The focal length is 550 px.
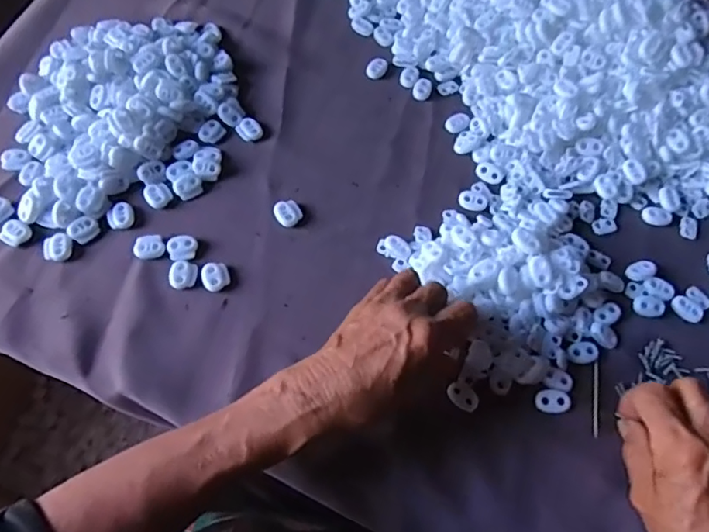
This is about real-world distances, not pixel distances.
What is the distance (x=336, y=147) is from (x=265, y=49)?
0.130 metres

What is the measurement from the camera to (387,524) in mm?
355

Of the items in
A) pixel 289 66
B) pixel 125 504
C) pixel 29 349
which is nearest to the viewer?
pixel 125 504

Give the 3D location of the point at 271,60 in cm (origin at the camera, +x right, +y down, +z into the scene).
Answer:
(-7.6, -18.8, 50.0)

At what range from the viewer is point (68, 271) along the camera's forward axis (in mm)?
402

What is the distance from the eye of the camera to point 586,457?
1.174 ft

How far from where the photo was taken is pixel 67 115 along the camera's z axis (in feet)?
1.467

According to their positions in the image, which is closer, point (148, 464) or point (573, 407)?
point (148, 464)

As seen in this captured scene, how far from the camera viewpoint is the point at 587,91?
1.502 ft

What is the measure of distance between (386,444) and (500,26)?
37.1 cm

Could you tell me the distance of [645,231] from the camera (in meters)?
0.443

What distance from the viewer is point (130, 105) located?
0.431 meters

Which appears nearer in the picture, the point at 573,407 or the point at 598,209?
the point at 573,407

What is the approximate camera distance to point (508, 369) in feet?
1.239

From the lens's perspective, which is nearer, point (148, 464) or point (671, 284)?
point (148, 464)

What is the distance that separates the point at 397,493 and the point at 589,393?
0.149 meters

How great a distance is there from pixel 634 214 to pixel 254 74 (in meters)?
0.345

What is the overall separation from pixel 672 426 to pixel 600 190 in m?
0.205

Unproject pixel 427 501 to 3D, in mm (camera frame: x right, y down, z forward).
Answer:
(46, 150, 351)

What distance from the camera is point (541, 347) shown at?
383mm

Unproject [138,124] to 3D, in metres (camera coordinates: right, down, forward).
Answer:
(-0.172, -0.113, 0.433)

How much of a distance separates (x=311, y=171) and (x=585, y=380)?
260mm

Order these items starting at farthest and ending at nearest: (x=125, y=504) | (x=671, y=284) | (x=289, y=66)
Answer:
(x=289, y=66), (x=671, y=284), (x=125, y=504)
